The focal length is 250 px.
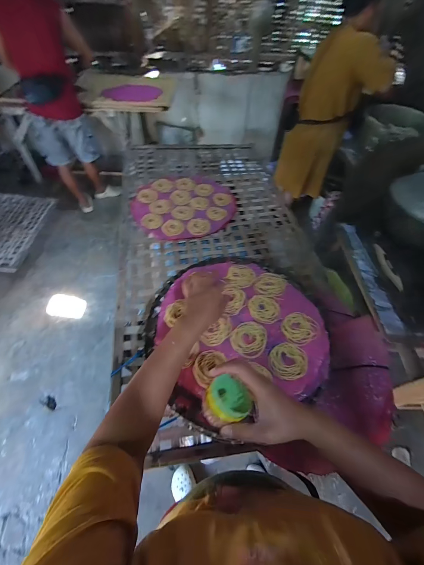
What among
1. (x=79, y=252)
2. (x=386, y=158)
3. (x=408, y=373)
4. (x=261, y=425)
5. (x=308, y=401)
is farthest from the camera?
(x=79, y=252)

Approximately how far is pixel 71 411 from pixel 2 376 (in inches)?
18.48

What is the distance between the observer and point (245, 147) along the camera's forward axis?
3.901 ft

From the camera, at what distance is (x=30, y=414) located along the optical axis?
127.7 centimetres

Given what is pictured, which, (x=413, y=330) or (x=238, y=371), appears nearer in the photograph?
(x=238, y=371)

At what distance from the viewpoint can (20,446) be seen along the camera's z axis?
49.37 inches

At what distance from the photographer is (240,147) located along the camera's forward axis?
3.921 ft

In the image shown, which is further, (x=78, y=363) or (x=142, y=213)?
(x=78, y=363)

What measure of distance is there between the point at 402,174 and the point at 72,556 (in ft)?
6.284

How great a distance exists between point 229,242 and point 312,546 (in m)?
0.692

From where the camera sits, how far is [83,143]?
1856 mm

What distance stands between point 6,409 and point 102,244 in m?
1.222

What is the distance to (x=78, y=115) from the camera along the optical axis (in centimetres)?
175.9

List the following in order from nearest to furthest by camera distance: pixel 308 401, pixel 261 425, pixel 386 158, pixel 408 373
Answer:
pixel 261 425 < pixel 308 401 < pixel 408 373 < pixel 386 158

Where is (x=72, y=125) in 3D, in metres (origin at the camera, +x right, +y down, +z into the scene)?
(-1.003, -1.135, 1.778)

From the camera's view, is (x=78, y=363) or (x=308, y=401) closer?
(x=308, y=401)

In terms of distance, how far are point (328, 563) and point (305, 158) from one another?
1.968m

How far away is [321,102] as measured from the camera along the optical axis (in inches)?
62.62

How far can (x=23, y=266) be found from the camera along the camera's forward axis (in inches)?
74.88

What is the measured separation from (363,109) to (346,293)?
1.169 meters

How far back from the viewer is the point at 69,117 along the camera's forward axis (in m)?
1.717

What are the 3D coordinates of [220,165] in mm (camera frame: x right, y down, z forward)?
(37, -514, 1080)

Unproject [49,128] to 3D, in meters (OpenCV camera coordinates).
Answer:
(-1.128, -1.071, 1.710)
